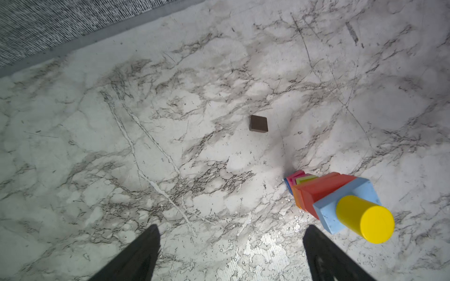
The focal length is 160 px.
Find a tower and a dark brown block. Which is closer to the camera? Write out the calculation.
Tower: pixel (326, 194), depth: about 17.5 cm
Dark brown block: pixel (258, 123), depth: about 28.0 cm
Compare the depths: 17.5 < 28.0
Closer to the camera: tower
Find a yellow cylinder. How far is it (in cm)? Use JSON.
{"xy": [365, 219], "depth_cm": 13.1}
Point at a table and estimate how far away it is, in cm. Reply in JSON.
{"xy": [122, 145], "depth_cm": 29.0}
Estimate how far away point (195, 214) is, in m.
0.292
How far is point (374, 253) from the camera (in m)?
0.299
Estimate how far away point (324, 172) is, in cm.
29.8
